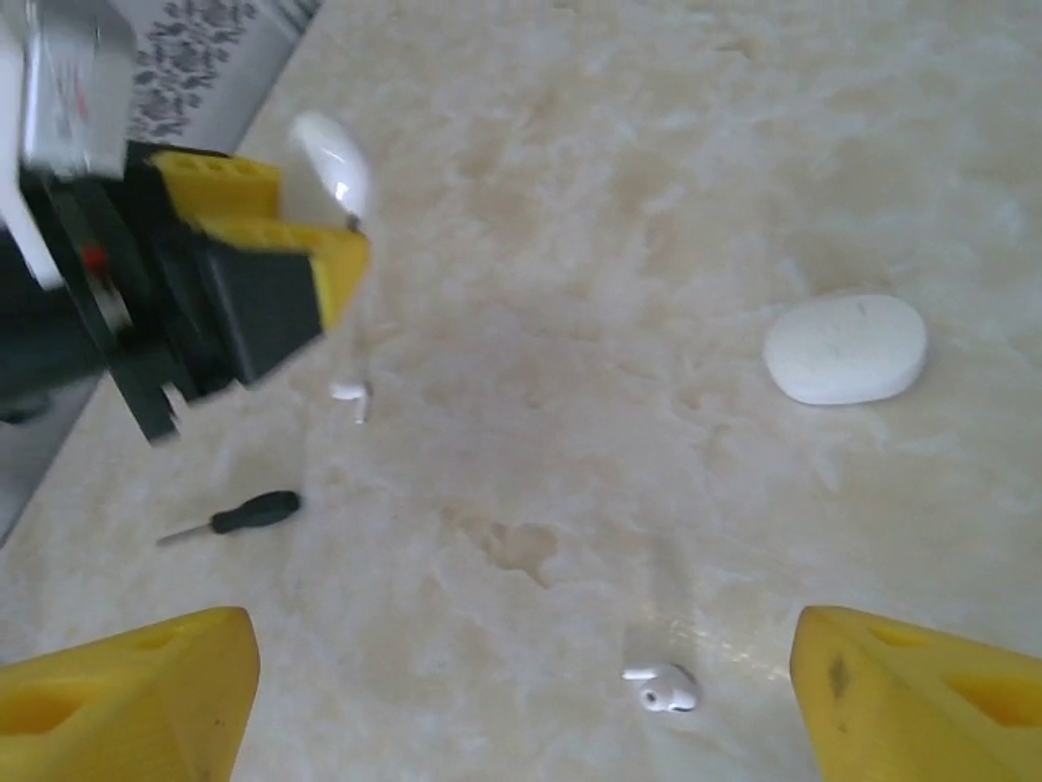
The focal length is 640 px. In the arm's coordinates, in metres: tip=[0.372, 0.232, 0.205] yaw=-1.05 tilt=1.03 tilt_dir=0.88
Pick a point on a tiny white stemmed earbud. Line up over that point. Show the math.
Tiny white stemmed earbud: pixel (660, 689)
Where the gripper would land: (778, 692)
Gap right in the image ≈ -0.041 m
Gap up in the image ≈ 0.001 m
Image right, in the arm's axes = (cos(yaw), sin(yaw)) = (cos(-1.05), sin(-1.05)) = (0.498, -0.867)
Image up, in the arm's axes = (-sin(yaw), cos(yaw)) = (0.867, 0.498)
Move = gap right × image right + gap up × image up = -0.041 × (0.498, -0.867) + 0.001 × (0.867, 0.498) = (-0.020, 0.036) m
Target = tip + move = (0.372, 0.232) + (-0.020, 0.036) = (0.352, 0.268) m
Distance to move = √((-0.020)² + 0.036²) = 0.041 m
Lined up to begin with (within 0.02 m)? 0.041 ≥ 0.02, so no
